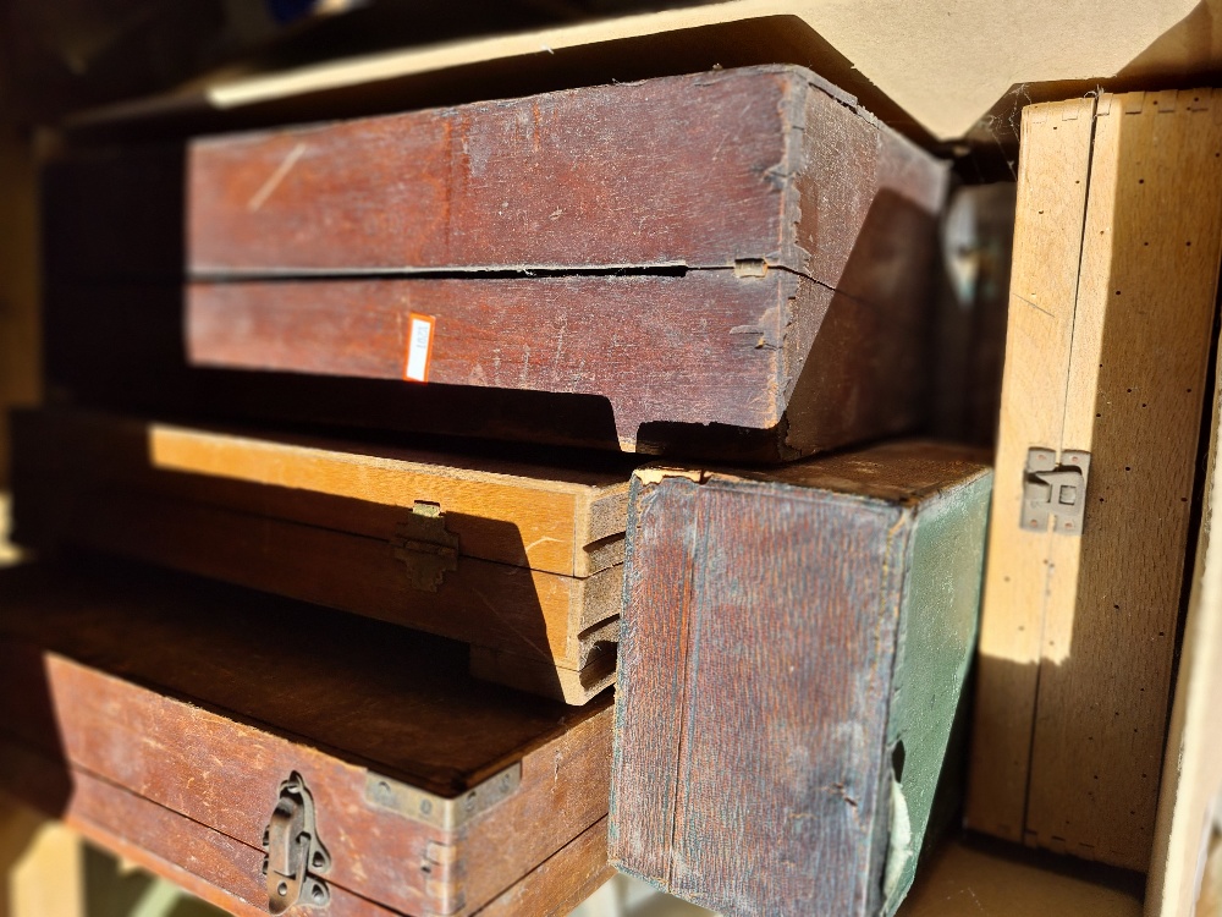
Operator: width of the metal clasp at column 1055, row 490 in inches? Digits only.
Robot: 1.5
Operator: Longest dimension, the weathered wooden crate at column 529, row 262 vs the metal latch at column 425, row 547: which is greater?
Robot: weathered wooden crate
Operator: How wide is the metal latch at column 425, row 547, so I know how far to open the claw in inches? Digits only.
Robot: 1.1
